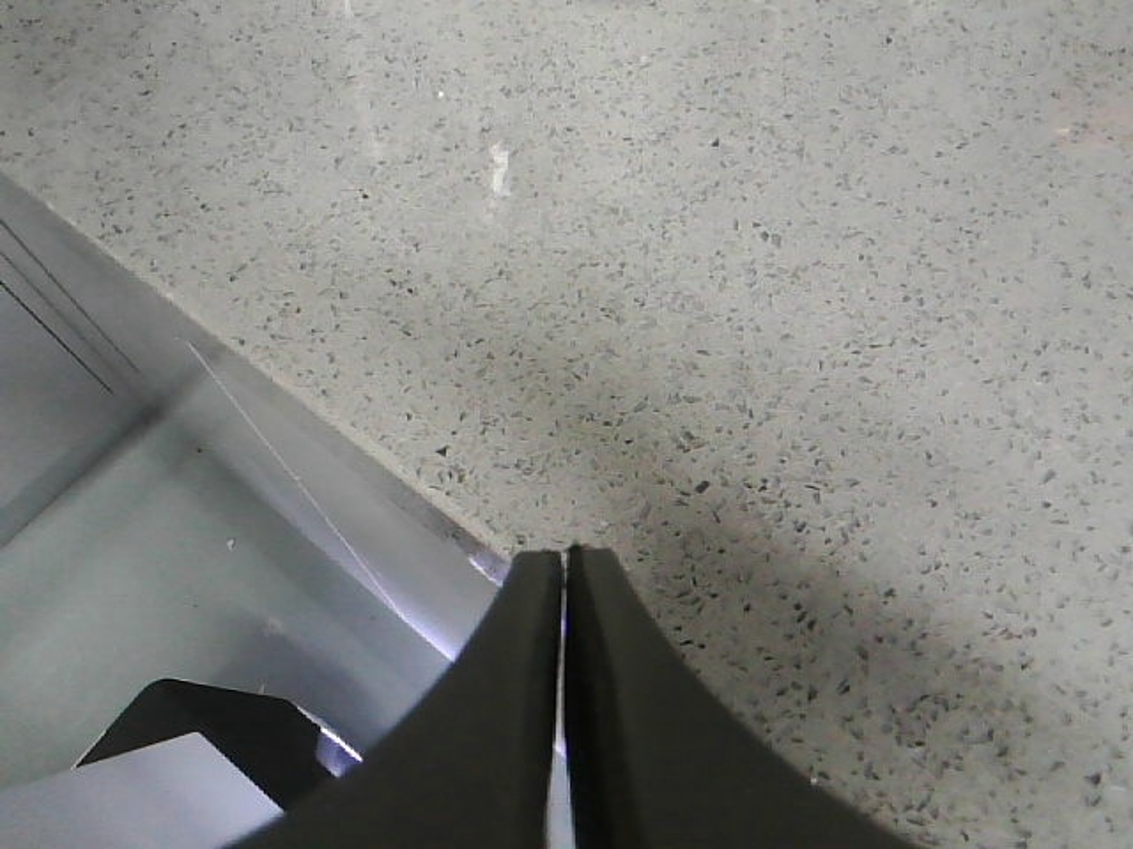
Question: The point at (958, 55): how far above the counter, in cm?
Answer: 0.0 centimetres.

